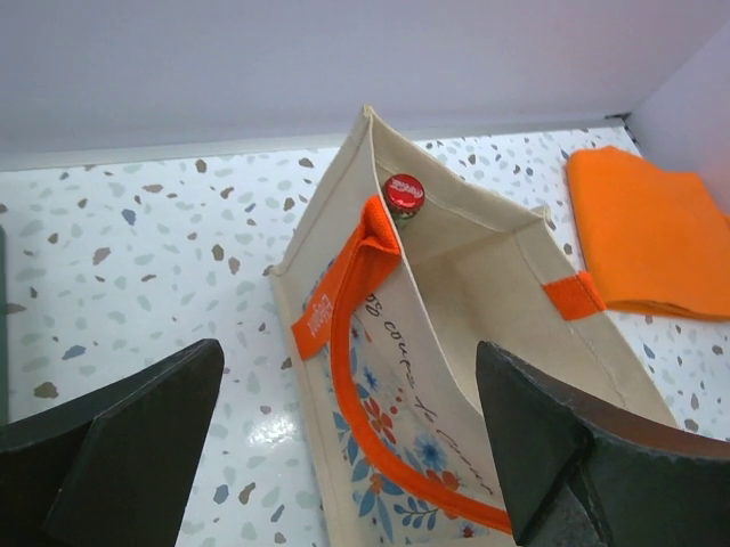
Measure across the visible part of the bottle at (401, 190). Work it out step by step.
True span ≈ 2.8 cm
Opposite edges: (395, 174), (412, 215)
Span in pixels = √((412 − 395)² + (215 − 174)²) = 44 px
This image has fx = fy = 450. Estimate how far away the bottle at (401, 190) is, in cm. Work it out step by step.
Distance from the camera = focal length × true span ÷ span in pixels = 450 × 2.8 ÷ 44 = 28.6 cm
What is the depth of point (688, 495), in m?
0.052
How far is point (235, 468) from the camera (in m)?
0.409
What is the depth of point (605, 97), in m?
0.759
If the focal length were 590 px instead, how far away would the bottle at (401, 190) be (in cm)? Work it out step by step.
Distance from the camera = focal length × true span ÷ span in pixels = 590 × 2.8 ÷ 44 = 37.5 cm
